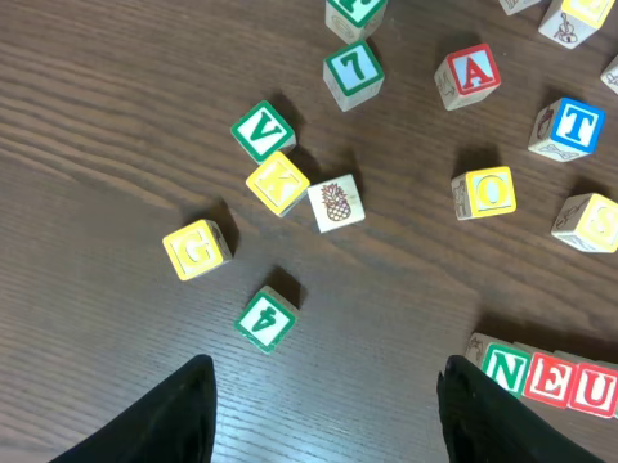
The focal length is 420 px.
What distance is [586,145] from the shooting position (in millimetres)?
262

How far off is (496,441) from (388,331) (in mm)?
230

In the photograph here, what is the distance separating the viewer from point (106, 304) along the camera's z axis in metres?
0.296

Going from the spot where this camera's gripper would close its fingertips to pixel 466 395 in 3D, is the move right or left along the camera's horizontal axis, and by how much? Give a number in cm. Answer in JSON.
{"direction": "right", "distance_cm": 2.8}

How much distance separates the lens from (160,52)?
0.300 m

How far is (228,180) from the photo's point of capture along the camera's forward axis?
0.296m

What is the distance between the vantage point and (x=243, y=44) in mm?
299

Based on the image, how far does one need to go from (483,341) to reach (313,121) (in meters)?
0.191

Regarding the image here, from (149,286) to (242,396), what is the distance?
101 millimetres

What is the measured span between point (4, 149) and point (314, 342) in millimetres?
257

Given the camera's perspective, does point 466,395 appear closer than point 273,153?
Yes

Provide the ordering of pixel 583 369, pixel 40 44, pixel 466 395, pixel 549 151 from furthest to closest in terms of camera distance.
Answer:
pixel 40 44, pixel 549 151, pixel 583 369, pixel 466 395

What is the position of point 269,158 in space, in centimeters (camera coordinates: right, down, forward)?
(-2.5, -4.6, 26.6)

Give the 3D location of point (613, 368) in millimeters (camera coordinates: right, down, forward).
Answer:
(199, 90, 263)

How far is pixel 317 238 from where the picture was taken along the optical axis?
29.4cm

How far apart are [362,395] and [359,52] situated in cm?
23.1

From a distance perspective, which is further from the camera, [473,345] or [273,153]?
[473,345]

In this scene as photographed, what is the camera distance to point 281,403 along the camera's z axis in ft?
0.956

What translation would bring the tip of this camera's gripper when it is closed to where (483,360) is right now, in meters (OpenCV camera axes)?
(0.109, 0.049, 0.167)

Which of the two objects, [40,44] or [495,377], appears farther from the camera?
[40,44]

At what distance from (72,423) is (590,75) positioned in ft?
1.457

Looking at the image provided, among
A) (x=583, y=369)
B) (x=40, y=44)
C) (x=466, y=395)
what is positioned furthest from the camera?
(x=40, y=44)

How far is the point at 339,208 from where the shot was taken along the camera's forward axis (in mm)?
264

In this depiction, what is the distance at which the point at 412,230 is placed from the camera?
0.293 meters

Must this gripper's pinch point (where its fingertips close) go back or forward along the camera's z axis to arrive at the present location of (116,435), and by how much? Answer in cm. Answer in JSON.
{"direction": "back", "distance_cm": 3.2}

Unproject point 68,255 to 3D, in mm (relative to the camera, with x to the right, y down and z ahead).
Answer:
(-168, 17, 297)

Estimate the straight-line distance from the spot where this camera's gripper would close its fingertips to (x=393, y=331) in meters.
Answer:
0.207
